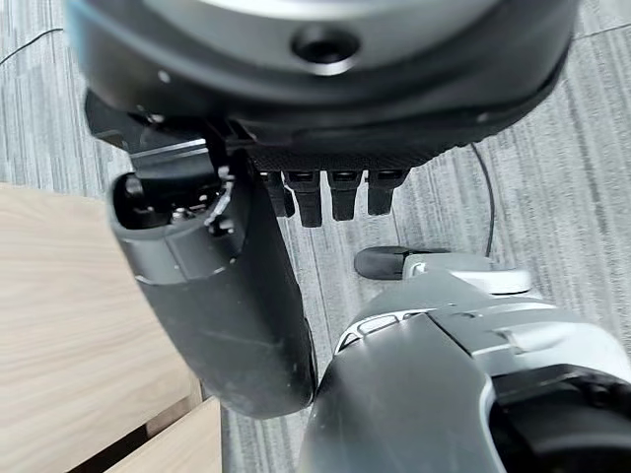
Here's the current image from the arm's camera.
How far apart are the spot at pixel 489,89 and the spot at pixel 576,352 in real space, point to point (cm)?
Approximately 12.8 cm.
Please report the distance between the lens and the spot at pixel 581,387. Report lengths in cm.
9.6 cm, roughly.
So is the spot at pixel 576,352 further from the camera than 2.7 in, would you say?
Yes.
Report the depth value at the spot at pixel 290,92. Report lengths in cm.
It's about 4.9 cm away.
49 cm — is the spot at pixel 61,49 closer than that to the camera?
No.
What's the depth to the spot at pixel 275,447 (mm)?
668 mm, roughly.
